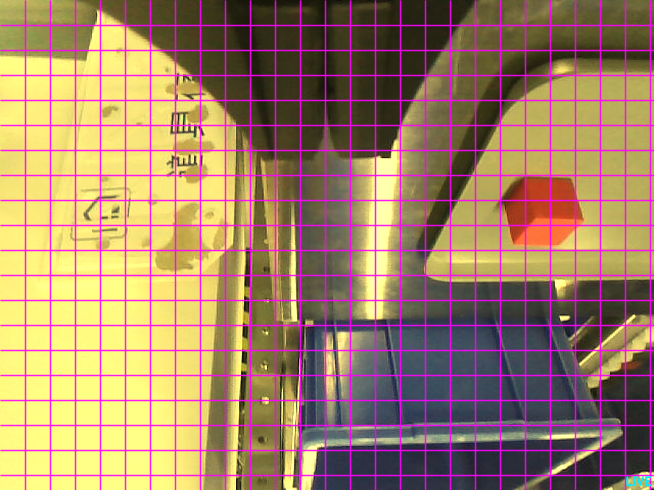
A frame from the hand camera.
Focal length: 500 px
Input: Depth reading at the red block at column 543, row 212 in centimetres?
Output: 34.2 cm
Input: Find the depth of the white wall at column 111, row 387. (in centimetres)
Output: 75.5 cm
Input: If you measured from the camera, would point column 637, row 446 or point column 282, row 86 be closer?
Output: point column 282, row 86
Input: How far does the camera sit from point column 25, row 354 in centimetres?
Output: 77.5 cm
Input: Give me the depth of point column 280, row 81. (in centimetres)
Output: 9.1 cm
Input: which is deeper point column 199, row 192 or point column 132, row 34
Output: point column 132, row 34
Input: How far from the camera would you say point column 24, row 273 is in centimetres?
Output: 84.4 cm
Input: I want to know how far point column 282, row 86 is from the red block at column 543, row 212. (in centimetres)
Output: 29.3 cm
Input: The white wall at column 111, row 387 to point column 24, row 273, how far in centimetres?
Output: 26.4 cm
